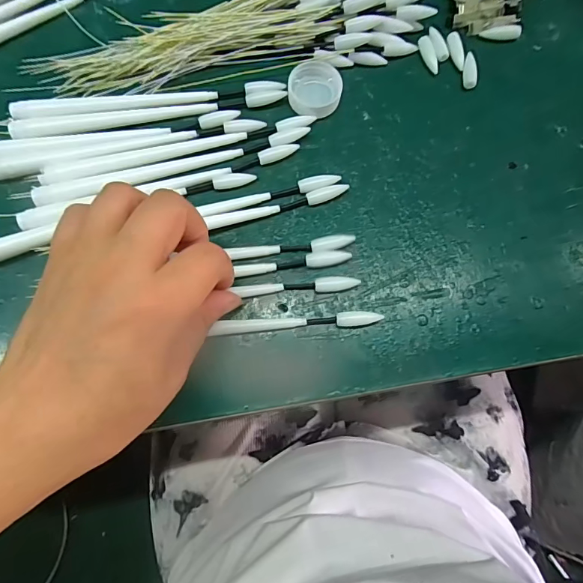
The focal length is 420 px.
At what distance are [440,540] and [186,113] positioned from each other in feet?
1.092

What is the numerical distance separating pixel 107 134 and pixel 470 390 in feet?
1.294

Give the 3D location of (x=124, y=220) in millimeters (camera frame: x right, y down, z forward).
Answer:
(-69, -29, 173)

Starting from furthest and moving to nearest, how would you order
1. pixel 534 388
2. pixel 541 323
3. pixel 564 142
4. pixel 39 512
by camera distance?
pixel 534 388 → pixel 39 512 → pixel 564 142 → pixel 541 323

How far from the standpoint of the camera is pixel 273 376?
222 mm

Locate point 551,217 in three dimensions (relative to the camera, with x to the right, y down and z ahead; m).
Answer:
(0.151, -0.043, 0.242)

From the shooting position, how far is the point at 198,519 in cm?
39.1

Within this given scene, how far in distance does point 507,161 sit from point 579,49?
9.7cm

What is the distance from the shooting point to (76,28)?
0.865ft

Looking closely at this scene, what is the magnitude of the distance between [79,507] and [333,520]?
0.813 m

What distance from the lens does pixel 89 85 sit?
255 mm

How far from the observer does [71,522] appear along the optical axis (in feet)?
2.907

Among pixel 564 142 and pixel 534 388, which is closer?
pixel 564 142

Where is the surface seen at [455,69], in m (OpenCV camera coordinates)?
(0.104, -0.141, 0.264)

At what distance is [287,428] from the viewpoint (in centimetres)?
42.4

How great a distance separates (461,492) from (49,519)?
90.8cm

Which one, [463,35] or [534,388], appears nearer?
[463,35]

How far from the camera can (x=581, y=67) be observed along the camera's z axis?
0.267m

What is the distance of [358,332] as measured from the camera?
0.227 meters

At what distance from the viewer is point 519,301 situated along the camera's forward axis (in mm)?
234

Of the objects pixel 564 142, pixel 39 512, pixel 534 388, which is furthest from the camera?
pixel 534 388

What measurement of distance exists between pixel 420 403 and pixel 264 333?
0.261m
